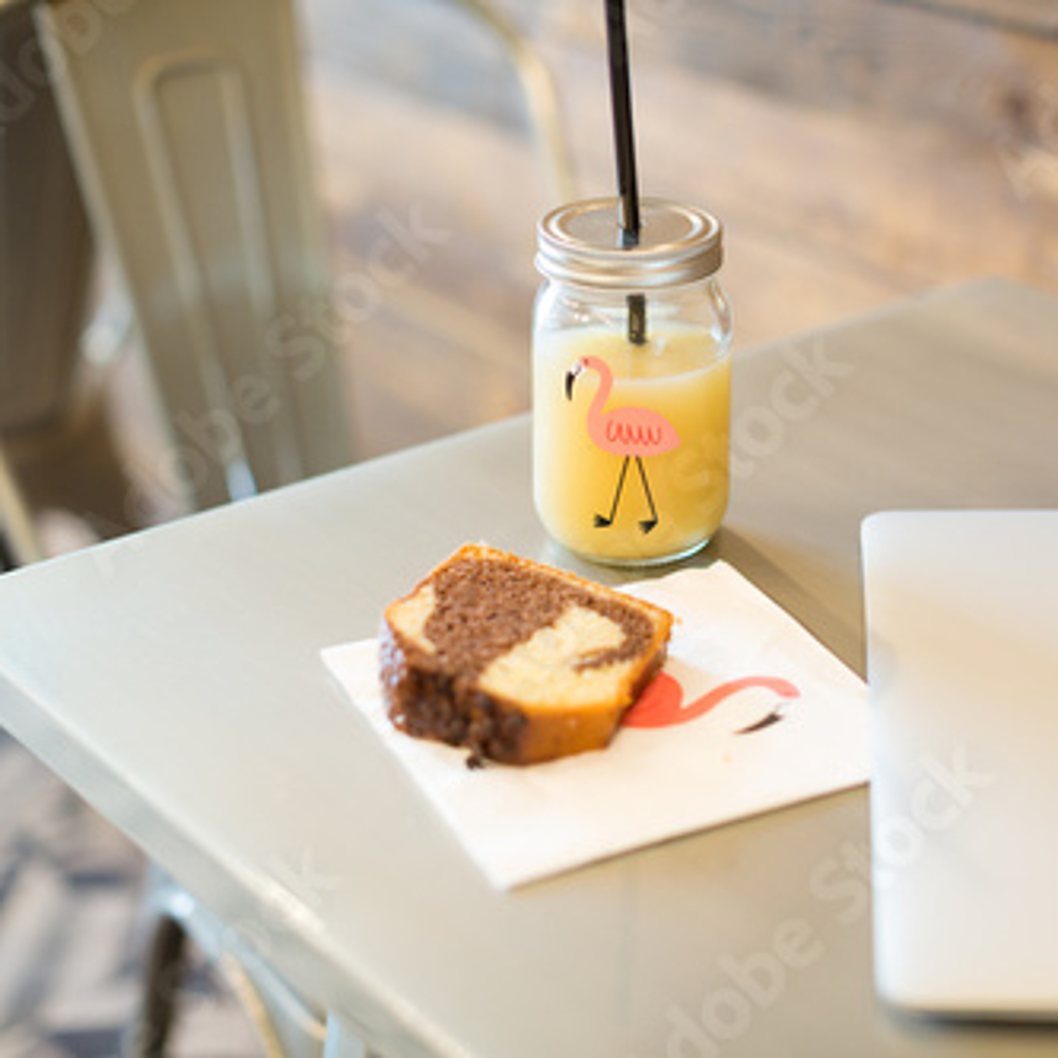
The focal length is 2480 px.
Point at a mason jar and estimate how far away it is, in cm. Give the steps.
Pixel: (630, 382)
Opposite edges: (611, 198), (633, 563)
Span in the image = √((633 - 611)² + (563 - 198)²) = 366 px
Real span ≈ 14.4 cm
Depth = focal length × real span / span in the image = 2480 × 14.4 / 366 = 97.6 cm
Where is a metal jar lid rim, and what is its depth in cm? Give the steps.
Pixel: (621, 265)
Opposite edges: (538, 246), (719, 246)
Span in the image = 719 - 538 = 181 px
Real span ≈ 6.9 cm
Depth = focal length × real span / span in the image = 2480 × 6.9 / 181 = 94.5 cm
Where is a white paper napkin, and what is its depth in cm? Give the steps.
Pixel: (652, 767)
Opposite edges: (430, 799), (862, 684)
Span in the image = √((862 - 430)² + (799 - 684)²) = 447 px
Real span ≈ 15.6 cm
Depth = focal length × real span / span in the image = 2480 × 15.6 / 447 = 86.6 cm
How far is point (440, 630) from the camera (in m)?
0.900
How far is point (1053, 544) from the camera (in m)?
0.982
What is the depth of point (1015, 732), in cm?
87.0
